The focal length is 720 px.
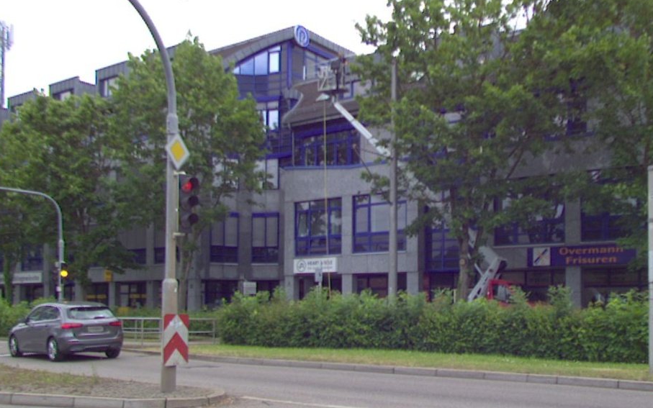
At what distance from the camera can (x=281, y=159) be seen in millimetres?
43178

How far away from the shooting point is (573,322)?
1695 cm

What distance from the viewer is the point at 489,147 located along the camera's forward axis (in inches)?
1014

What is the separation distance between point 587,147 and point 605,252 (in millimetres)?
4070

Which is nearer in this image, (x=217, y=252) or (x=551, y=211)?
(x=551, y=211)

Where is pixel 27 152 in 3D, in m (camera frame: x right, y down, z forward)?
(-16.01, -2.60, 40.44)

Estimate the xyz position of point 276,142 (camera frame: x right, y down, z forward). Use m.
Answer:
(-2.86, -3.52, 43.67)

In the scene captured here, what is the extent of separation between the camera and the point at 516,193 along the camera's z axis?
25317 mm

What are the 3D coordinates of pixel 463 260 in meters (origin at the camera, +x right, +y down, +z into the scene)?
(6.09, 2.44, 31.50)

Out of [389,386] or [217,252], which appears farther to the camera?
[217,252]

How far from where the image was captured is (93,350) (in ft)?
60.1

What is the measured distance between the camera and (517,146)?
29.9 metres

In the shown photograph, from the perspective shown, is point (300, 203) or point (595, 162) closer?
point (595, 162)

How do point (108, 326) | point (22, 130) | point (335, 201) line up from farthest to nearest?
point (22, 130)
point (335, 201)
point (108, 326)

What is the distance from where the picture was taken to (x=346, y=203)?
3511 centimetres

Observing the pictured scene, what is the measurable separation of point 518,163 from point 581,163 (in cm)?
336

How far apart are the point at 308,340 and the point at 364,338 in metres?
2.42

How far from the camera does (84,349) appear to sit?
59.8 ft

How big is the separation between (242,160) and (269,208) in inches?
313

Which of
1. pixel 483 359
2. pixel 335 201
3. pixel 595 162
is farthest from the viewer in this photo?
pixel 335 201

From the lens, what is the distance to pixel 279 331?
2270 centimetres

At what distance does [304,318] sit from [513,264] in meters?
11.0

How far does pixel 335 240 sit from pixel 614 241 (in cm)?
1370
